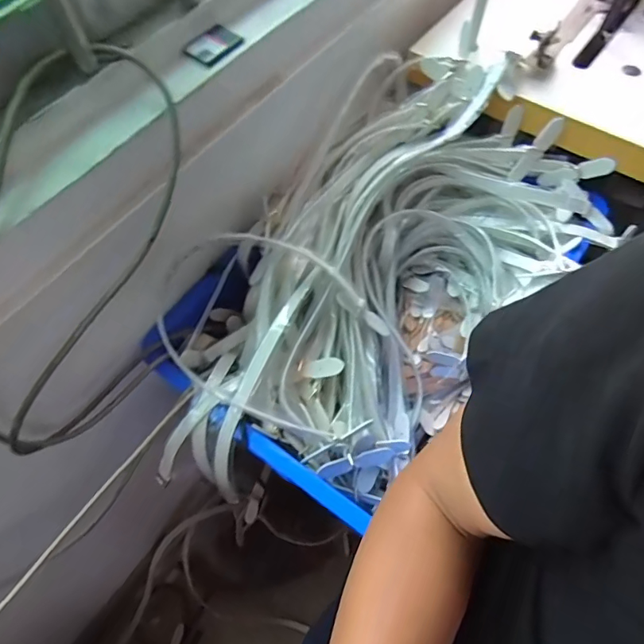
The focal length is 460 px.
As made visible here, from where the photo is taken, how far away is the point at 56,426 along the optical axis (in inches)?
19.34

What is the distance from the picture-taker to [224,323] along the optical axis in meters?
0.590

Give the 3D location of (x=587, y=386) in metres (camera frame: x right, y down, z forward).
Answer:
(0.110, 0.027, 0.189)

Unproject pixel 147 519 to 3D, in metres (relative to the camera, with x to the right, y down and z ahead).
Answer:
(-0.386, 0.437, 1.008)

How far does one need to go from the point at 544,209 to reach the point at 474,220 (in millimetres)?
94

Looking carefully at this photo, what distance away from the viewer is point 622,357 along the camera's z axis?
0.578ft

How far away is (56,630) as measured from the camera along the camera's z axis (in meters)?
0.888

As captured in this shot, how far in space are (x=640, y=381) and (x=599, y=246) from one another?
0.478m

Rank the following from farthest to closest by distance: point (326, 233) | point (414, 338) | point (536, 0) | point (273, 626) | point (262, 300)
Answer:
1. point (273, 626)
2. point (536, 0)
3. point (414, 338)
4. point (326, 233)
5. point (262, 300)

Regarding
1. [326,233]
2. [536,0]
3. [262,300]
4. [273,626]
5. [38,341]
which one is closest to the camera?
[38,341]

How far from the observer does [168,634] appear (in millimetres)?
962

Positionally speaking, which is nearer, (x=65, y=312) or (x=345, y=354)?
(x=65, y=312)

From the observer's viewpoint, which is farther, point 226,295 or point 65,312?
point 226,295

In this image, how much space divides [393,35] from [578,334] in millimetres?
686

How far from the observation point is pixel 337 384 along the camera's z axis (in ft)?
1.816

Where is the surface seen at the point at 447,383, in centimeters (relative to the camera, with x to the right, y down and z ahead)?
(17.4, 8.6, 63.3)

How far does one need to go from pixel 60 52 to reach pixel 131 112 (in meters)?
0.063

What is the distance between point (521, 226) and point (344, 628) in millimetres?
519

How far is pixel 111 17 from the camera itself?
0.386 meters

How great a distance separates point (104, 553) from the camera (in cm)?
96.2

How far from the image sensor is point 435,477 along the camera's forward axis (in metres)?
0.321

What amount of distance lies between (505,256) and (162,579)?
96.5 cm
